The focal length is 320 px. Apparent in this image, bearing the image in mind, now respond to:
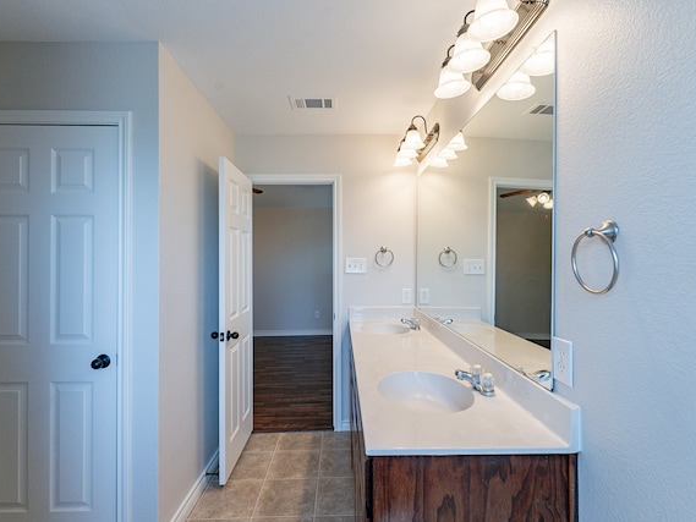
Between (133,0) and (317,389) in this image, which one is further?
(317,389)

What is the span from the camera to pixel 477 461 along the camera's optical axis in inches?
35.8

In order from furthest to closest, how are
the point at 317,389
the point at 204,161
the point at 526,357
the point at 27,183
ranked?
the point at 317,389, the point at 204,161, the point at 27,183, the point at 526,357

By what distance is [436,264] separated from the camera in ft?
7.15

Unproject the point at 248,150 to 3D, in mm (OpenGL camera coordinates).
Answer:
(-833, 920, -2626)

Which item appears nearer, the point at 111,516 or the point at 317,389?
the point at 111,516

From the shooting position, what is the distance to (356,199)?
8.62ft

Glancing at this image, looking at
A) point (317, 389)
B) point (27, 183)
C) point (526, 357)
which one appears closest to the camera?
point (526, 357)

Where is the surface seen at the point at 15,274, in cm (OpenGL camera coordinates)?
(-156, -6, -142)

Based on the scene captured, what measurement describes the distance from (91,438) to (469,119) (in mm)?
2397

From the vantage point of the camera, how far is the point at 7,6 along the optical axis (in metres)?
1.24

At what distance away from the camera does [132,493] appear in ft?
4.73

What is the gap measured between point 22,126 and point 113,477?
1701 millimetres

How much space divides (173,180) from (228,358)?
1123mm

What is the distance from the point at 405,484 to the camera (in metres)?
0.90

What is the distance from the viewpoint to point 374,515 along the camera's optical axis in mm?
888

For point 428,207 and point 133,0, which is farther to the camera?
point 428,207

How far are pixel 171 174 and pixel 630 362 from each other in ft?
6.20

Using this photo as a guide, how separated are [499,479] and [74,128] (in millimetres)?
2182

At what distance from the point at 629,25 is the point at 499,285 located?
3.07 feet

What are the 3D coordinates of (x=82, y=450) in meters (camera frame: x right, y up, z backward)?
(-1.25, -0.89, -1.44)

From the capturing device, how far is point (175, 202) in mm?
1648

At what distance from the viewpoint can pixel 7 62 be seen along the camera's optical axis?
1.43 metres
